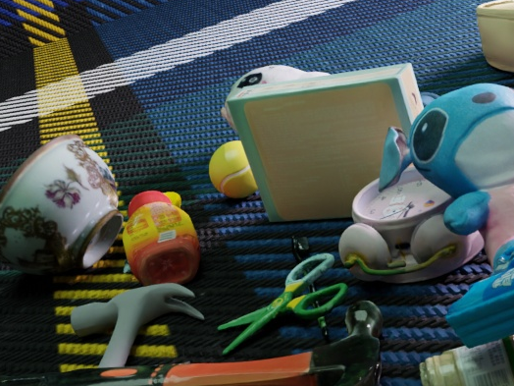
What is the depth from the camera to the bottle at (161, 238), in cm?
91.0
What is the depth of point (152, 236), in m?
0.978
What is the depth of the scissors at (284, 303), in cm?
75.4
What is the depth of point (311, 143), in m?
0.862
